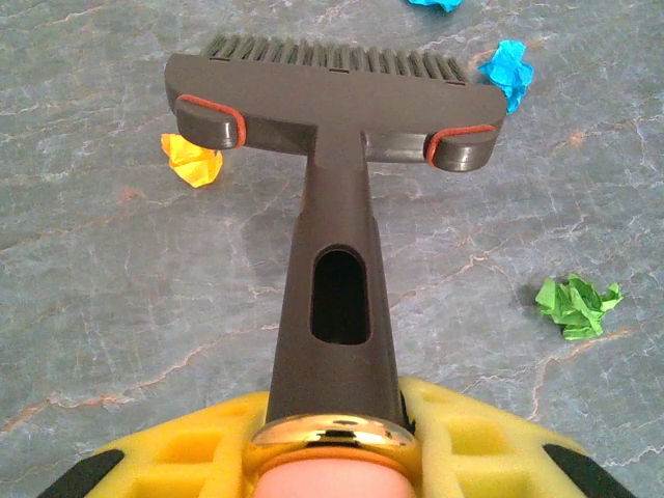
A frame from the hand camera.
Need depth of the brown brush at 330,99 from the camera. (Unit: m) Round it. Answer in JSON.
Answer: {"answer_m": 0.15}
Where along the depth axis is the spot at pixel 613,339, counting from the camera? (Unit: m) Round it. Answer in JSON.
Answer: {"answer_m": 0.32}
How far would I have to move to get from the brown brush at 330,99 to the spot at pixel 216,427 in a straight line? (Unit: m) Round it. Answer in JSON.
Answer: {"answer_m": 0.12}
Of the spot at pixel 216,427 and the spot at pixel 81,332, which lies nearer to the camera? Answer in JSON.
Answer: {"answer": "spot at pixel 216,427"}
Check which of the spot at pixel 320,156 and the spot at pixel 527,407 is farther from the camera. Answer in JSON.
Answer: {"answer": "spot at pixel 527,407"}
In this picture, how far from the camera is the spot at pixel 213,183? (Unit: m) Round it. Answer in JSON.
Answer: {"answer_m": 0.32}
